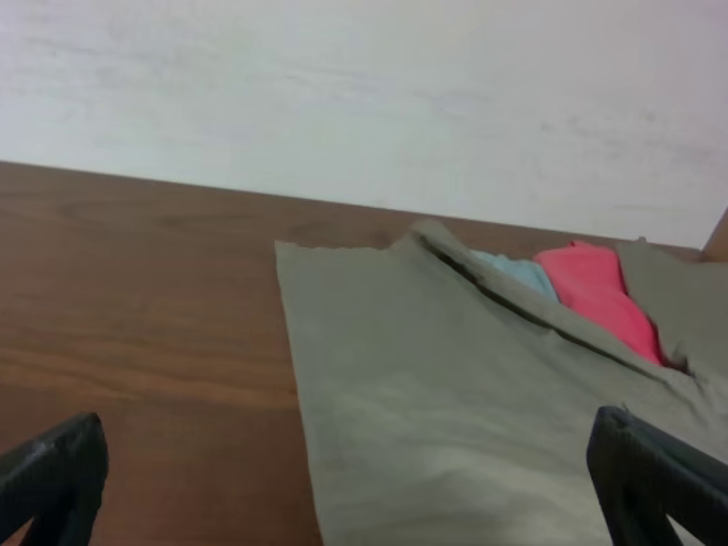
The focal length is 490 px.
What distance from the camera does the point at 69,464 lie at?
8.2 centimetres

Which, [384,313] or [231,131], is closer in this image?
[384,313]

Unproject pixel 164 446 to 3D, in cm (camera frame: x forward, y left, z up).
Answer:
(27.7, 11.5, -10.0)

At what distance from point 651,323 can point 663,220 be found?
28.3cm

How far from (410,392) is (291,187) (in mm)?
332

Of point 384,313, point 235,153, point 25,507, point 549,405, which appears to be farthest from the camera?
point 235,153

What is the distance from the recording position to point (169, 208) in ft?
1.716

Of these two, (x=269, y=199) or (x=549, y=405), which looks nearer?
(x=549, y=405)

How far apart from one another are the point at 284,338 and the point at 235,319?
0.044 meters

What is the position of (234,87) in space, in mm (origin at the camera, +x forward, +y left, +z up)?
(525, 141, 201)

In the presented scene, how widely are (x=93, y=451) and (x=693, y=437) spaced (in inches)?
13.95

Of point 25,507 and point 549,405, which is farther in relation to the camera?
point 549,405

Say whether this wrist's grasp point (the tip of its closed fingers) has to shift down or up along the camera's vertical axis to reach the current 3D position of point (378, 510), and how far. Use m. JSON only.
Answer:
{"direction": "down", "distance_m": 0.092}

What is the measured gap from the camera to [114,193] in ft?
1.747

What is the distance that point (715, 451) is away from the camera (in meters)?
0.310

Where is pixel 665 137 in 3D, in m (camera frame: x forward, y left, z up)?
(0.579, -0.348, 0.157)

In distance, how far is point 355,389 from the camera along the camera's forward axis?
339 mm

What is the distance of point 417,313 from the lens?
0.419 m

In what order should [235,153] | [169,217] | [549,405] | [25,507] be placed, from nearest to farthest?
1. [25,507]
2. [549,405]
3. [169,217]
4. [235,153]

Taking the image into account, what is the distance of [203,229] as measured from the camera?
0.497 m

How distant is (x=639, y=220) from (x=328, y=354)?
1.576ft

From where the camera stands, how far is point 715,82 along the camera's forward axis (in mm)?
549

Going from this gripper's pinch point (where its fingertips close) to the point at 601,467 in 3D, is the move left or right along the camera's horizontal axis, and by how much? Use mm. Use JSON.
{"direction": "right", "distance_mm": 49}

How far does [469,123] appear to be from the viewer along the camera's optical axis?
1.835 feet

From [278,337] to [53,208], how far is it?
0.293 metres

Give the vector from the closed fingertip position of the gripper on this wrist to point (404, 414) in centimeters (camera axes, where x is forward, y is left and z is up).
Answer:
(22.8, -3.0, -5.8)

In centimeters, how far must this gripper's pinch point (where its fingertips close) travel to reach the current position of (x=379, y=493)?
19.7
